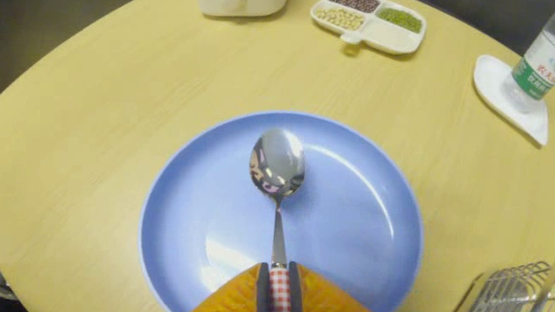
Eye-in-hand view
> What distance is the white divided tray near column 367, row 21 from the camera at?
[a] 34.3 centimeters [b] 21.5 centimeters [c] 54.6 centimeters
[a] 34.3 centimeters
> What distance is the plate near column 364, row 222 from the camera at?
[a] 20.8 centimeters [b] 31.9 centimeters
[a] 20.8 centimeters
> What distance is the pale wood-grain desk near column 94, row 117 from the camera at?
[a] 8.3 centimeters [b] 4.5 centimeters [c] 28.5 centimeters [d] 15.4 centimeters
[c] 28.5 centimeters
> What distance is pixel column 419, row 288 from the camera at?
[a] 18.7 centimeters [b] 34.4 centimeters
[a] 18.7 centimeters
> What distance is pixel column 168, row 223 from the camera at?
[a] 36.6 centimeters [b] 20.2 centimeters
[b] 20.2 centimeters
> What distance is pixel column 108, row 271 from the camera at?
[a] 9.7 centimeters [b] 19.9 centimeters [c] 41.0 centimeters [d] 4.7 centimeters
[b] 19.9 centimeters
